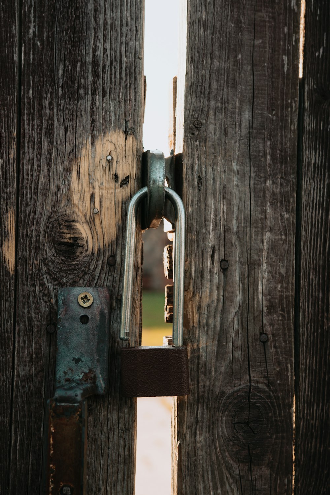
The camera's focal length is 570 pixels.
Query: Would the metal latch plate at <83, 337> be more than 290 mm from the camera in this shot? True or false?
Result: true
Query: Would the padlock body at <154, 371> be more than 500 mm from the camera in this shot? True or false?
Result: false
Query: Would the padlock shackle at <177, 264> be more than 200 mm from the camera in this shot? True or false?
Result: true
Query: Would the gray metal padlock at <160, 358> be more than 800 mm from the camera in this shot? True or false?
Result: false
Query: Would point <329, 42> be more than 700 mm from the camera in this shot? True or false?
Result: false
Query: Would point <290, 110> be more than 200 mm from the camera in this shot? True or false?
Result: true
